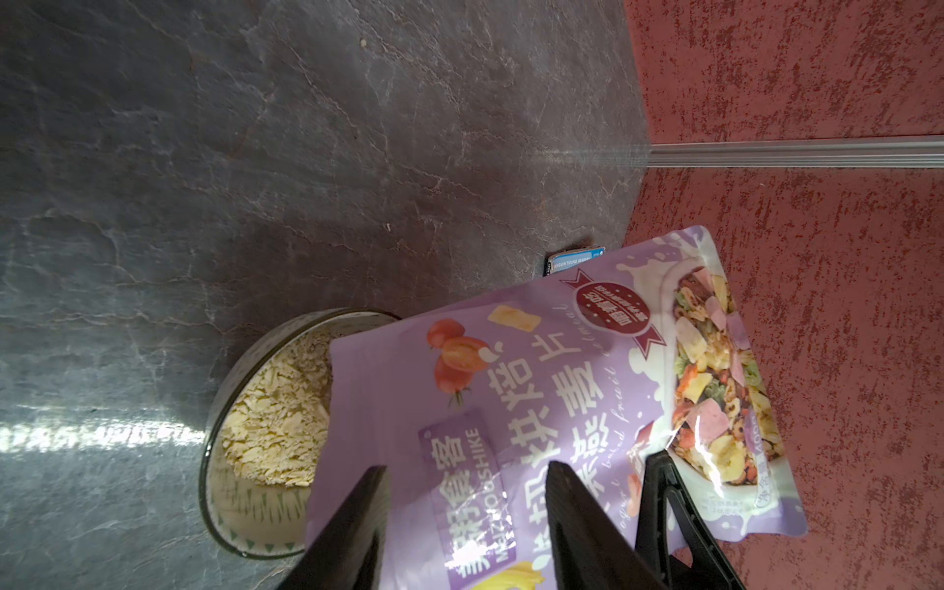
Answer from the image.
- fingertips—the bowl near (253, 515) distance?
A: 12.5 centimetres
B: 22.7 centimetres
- A: 12.5 centimetres
